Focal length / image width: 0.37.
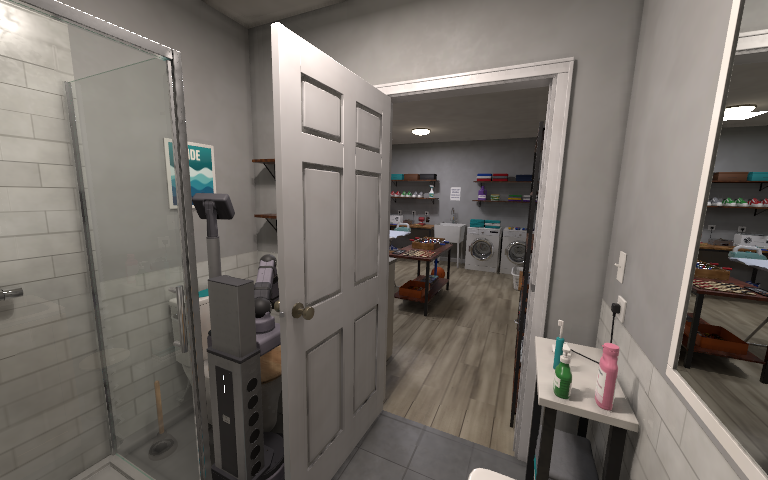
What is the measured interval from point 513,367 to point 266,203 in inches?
97.18

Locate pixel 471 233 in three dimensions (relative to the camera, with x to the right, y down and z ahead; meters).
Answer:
(1.708, -0.127, 5.867)

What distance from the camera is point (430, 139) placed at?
6231 mm

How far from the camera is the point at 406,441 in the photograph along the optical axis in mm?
1804

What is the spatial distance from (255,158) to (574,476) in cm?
252.4

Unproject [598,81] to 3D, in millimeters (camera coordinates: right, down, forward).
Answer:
(956, -706, 1339)

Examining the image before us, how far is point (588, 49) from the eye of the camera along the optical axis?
1.34 metres

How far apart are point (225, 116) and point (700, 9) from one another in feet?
7.50

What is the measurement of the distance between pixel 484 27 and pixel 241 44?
1637 millimetres

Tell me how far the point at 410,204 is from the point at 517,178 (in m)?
2.32

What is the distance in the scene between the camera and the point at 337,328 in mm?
1467

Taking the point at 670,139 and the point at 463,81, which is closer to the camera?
the point at 670,139

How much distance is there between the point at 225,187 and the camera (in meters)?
2.08

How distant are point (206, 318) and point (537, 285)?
1.91 meters

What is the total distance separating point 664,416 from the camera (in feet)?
2.55

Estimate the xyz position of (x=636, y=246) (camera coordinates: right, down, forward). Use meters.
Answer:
(0.904, 0.023, 1.076)

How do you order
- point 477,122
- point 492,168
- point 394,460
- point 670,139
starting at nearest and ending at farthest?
point 670,139 → point 394,460 → point 477,122 → point 492,168

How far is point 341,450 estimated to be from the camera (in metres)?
1.61

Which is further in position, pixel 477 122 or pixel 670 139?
pixel 477 122

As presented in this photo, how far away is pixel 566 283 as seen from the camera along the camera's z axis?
58.79 inches

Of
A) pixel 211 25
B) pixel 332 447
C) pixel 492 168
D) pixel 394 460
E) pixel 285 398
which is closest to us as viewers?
pixel 285 398

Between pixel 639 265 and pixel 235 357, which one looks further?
pixel 235 357

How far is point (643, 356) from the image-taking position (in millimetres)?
933
